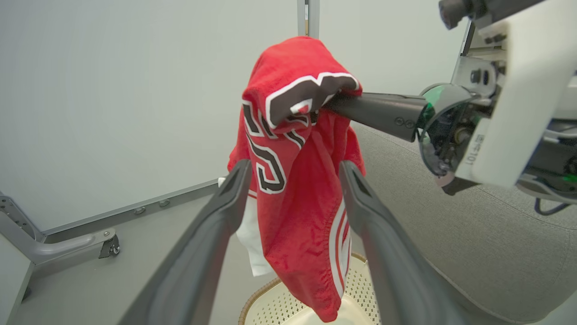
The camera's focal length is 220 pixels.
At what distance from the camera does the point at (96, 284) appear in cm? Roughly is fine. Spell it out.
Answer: sixty centimetres
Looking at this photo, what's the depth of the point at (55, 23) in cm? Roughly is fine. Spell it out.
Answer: forty-seven centimetres
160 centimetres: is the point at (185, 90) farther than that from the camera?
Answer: no
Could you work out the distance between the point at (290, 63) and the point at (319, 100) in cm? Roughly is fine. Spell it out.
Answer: three centimetres
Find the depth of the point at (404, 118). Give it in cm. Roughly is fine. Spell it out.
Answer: thirteen centimetres
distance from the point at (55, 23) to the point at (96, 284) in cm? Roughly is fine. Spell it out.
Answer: sixty-nine centimetres
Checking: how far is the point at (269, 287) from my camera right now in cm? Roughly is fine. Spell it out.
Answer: forty-three centimetres
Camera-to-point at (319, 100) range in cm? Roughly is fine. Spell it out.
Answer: twelve centimetres
